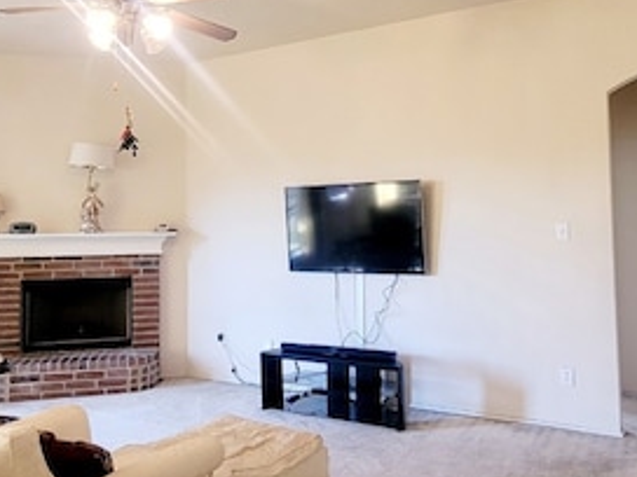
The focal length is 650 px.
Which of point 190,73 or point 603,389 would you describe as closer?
point 603,389

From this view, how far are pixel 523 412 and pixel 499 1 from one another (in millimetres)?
2868

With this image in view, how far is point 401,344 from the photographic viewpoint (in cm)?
502

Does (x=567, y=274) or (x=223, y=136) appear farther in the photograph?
(x=223, y=136)

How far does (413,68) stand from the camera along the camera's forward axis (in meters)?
4.89

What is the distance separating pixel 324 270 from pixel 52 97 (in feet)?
9.59

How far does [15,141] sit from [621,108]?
5138mm

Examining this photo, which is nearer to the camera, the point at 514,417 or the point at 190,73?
the point at 514,417

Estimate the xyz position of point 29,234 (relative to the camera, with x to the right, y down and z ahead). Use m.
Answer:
(-2.44, -0.05, 5.53)

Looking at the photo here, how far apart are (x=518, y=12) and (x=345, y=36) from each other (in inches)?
55.7

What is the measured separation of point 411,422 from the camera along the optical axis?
4.59 meters

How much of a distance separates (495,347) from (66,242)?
12.1 ft

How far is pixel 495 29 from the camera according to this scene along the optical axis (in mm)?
4533

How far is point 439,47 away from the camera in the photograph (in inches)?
187

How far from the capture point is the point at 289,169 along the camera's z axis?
5.55 meters

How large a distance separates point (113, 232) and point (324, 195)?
2.03 m

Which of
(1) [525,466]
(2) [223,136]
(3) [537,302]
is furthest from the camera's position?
(2) [223,136]

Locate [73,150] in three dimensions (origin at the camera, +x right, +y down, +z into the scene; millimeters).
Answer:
(-2081, -771, 5522)

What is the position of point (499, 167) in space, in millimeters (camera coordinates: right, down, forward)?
(1286, -523, 4557)

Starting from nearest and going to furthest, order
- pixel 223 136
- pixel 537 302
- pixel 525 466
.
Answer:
pixel 525 466
pixel 537 302
pixel 223 136

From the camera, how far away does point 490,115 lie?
180 inches

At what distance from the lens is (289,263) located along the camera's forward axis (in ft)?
18.0

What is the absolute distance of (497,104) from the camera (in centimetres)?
455
